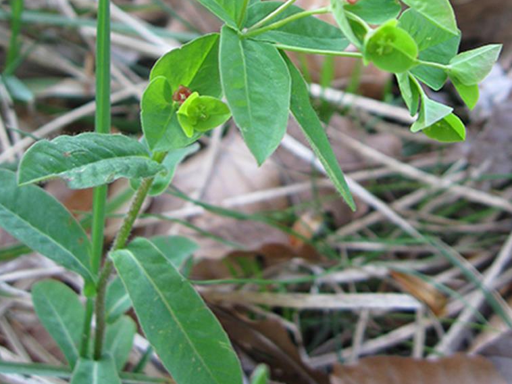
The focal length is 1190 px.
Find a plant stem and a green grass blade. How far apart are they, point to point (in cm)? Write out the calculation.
Plant stem: pixel (115, 248), depth ≈ 31.3 cm
Green grass blade: pixel (100, 117), depth ≈ 33.1 cm
Difference in the image plane ≈ 3.4 cm
Depth difference = 33.1 - 31.3 = 1.8 cm
Distance = √(difference in the image plane² + depth difference²) = √(3.4² + 1.8²) = 3.8 cm
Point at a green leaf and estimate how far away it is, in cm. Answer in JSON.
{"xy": [180, 327], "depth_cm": 30.3}
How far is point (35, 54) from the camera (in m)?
0.46
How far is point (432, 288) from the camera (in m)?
0.41
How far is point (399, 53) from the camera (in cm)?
26.6
